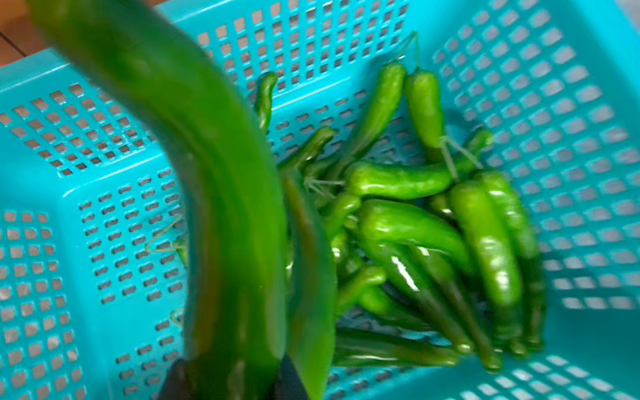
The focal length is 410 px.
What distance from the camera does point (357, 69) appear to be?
0.969 feet

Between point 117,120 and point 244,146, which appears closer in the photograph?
point 244,146

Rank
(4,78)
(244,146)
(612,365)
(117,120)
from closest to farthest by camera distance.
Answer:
(244,146) < (4,78) < (117,120) < (612,365)

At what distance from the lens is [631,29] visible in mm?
216

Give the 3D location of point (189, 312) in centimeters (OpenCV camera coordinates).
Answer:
(-2.7, 2.1, 8.1)

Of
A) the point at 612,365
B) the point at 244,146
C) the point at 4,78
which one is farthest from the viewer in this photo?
the point at 612,365

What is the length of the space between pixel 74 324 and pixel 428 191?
0.231m

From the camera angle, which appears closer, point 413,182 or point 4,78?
point 4,78

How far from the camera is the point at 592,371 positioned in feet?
0.847

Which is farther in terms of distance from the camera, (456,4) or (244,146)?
(456,4)

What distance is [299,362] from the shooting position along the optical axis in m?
0.113

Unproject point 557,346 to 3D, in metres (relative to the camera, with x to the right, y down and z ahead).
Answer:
(0.131, 0.076, 0.281)

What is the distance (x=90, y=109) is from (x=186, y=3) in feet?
0.262

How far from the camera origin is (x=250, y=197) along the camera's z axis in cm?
7.2

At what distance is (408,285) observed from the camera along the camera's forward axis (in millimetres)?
261

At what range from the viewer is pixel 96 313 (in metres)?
0.255

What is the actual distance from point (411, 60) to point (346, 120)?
6.1 cm

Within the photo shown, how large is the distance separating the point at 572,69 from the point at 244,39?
0.559 ft

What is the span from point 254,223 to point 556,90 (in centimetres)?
22.5

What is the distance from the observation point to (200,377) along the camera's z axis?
3.28 inches

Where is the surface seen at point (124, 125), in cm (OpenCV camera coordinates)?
(-12.3, -4.3, 23.4)

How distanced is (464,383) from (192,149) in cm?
25.1

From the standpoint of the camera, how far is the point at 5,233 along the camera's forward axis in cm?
21.0
